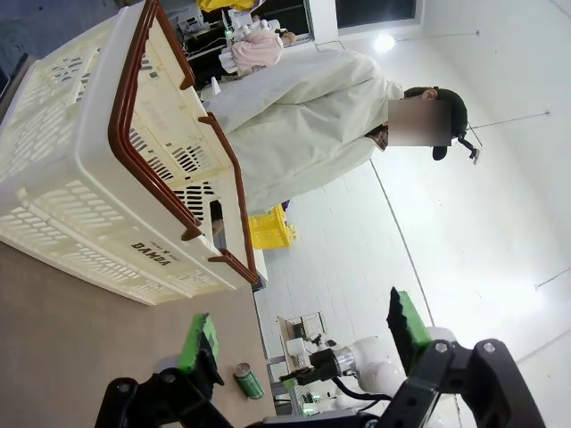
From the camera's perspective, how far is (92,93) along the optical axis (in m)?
0.223

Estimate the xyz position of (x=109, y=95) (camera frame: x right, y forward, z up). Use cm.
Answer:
(-13.9, 21.5, 9.8)

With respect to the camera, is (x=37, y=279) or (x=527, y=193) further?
(x=527, y=193)

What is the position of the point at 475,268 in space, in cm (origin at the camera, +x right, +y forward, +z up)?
(284.4, 423.4, -73.3)

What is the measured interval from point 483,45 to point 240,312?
5.982 metres

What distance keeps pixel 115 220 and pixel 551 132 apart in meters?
5.552

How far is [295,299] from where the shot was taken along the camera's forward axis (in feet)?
15.343

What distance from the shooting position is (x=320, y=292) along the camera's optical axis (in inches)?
182.69

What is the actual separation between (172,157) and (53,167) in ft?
1.224

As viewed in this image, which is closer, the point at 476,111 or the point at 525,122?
the point at 525,122

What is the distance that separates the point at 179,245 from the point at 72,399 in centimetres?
23.5

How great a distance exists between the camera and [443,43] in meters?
5.324

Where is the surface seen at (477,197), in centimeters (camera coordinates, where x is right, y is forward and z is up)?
(309.6, 458.8, 36.3)

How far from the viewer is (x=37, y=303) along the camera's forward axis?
28.0 cm

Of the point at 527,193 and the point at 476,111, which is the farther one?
the point at 476,111

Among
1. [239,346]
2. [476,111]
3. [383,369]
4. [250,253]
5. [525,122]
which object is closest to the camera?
[250,253]

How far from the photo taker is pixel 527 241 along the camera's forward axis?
4.128m

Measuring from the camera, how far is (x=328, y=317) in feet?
14.734

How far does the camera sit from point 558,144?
3557 millimetres

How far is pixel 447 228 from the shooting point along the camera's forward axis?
455.3 centimetres

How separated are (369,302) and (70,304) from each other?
177.25 inches

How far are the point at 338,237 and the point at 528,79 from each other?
13.363ft

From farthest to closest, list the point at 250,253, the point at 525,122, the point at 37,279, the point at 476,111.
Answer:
1. the point at 476,111
2. the point at 525,122
3. the point at 250,253
4. the point at 37,279
